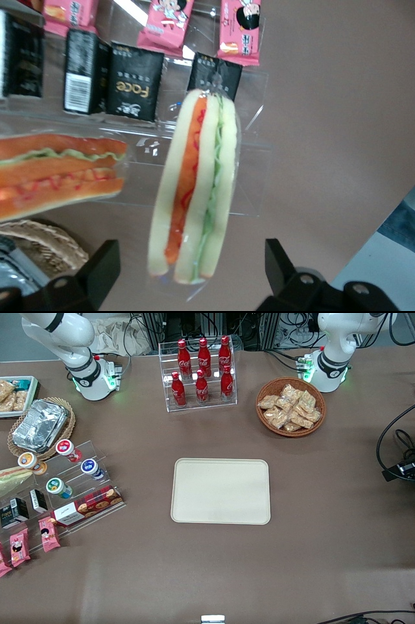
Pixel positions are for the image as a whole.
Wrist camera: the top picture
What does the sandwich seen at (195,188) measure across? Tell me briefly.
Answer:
Around 2.1 in across.
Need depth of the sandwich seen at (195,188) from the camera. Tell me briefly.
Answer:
Somewhere near 7.0 in.
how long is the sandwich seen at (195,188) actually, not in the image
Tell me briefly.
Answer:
Around 5.9 in long.
